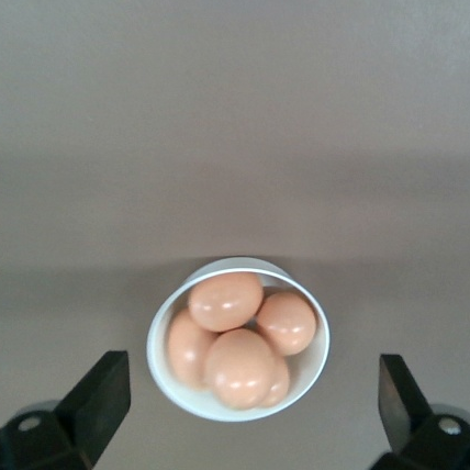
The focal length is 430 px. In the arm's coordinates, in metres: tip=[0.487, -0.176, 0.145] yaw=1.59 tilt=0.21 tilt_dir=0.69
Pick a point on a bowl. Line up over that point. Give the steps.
Bowl: at (159, 353)
Where the gripper would land: (241, 235)
Error right in the image ≈ -0.059 m
Error up in the image ≈ -0.068 m
Image right, in the arm's axes = (cos(yaw), sin(yaw)) = (cos(1.59), sin(1.59)) = (-0.019, 1.000)
Image up, in the arm's axes = (-sin(yaw), cos(yaw)) = (-1.000, -0.019)
Move = error right × image right + error up × image up = -0.059 × (-0.019, 1.000) + (-0.068) × (-1.000, -0.019) = (0.069, -0.058) m
Target = tip + move = (0.487, -0.176) + (0.069, -0.058) = (0.556, -0.234) m
Distance to move = √(0.069² + (-0.058)²) = 0.090 m
Lined up to begin with (within 0.02 m)? 0.090 ≥ 0.02, so no
